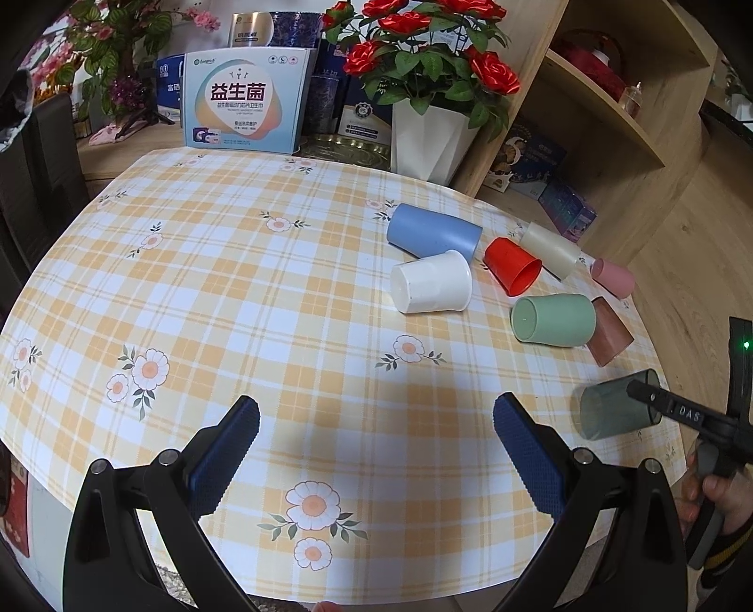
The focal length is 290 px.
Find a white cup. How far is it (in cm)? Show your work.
Position in the image: (432, 283)
Edge pixels: (430, 256), (432, 311)
Span in pixels = √((432 - 430)² + (311 - 256)²) = 55 px
Real span ≈ 5.4 cm
Depth = focal length × real span / span in pixels = 290 × 5.4 / 55 = 28.5 cm
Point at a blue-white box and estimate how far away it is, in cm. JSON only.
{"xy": [244, 96], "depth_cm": 41.5}
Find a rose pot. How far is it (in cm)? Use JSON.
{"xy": [429, 143], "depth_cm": 43.7}
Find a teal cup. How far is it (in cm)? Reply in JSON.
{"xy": [560, 319], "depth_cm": 29.3}
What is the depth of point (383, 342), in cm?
27.7
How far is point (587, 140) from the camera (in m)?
0.59
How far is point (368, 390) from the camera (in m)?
0.24
